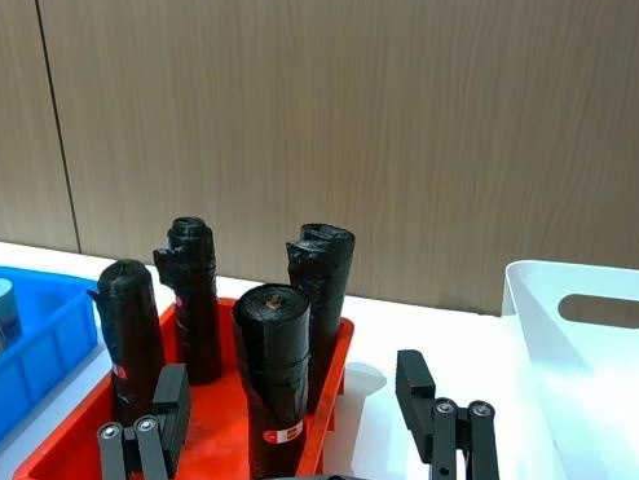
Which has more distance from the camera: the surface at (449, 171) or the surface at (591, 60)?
the surface at (449, 171)

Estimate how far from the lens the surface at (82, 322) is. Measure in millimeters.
513 mm

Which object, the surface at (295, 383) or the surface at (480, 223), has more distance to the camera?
the surface at (480, 223)

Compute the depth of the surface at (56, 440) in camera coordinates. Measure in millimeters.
333 mm

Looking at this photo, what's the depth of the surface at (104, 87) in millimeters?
629 mm

